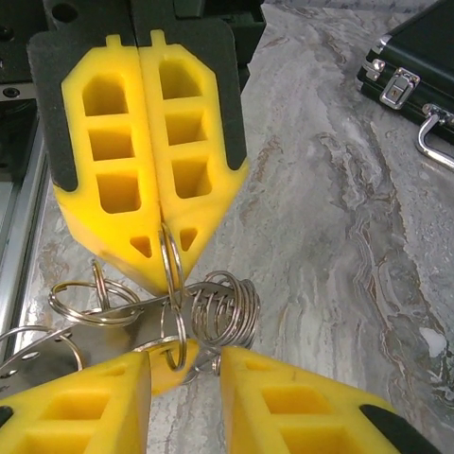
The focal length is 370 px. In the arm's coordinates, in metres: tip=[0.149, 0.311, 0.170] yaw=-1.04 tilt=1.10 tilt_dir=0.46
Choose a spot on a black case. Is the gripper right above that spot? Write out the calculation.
Black case: at (422, 70)
Where the gripper would land: (156, 447)
Error right in the image: about 0.262 m
Error up in the image: about 0.325 m
Image right, in the arm's axes = (cos(yaw), sin(yaw)) = (cos(-1.04), sin(-1.04)) = (0.506, -0.862)
Image up, in the arm's axes = (-sin(yaw), cos(yaw)) = (0.862, 0.506)
Move = error right * image right + error up * image up = 0.262 * (0.506, -0.862) + 0.325 * (0.862, 0.506) = (0.413, -0.061) m
New position = tip + move = (0.149, 0.311) + (0.413, -0.061) = (0.562, 0.250) m
Distance to move = sqrt(0.413^2 + (-0.061)^2) = 0.417 m
Lined up (within 0.02 m)? 0.417 >= 0.02, so no
